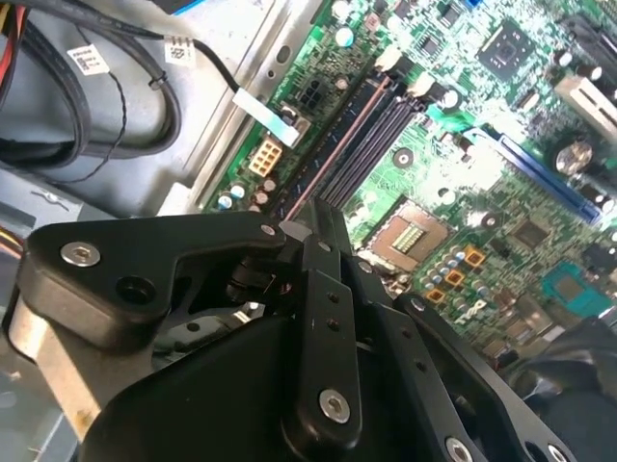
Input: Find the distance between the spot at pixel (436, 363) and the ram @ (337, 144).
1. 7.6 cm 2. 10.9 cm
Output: 2. 10.9 cm
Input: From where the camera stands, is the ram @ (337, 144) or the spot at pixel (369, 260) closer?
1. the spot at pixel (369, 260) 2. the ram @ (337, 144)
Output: 2. the ram @ (337, 144)
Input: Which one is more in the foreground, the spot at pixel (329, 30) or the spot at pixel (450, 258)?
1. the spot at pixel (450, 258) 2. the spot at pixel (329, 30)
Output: 2. the spot at pixel (329, 30)
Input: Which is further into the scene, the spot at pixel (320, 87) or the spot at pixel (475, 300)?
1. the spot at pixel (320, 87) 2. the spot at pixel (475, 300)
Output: 2. the spot at pixel (475, 300)
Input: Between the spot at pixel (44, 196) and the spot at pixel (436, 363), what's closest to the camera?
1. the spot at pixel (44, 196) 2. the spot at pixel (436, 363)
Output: 2. the spot at pixel (436, 363)
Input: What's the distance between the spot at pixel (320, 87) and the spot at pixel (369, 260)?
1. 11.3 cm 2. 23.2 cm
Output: 1. 11.3 cm
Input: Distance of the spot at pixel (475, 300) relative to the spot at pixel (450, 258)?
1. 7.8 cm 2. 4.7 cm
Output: 2. 4.7 cm
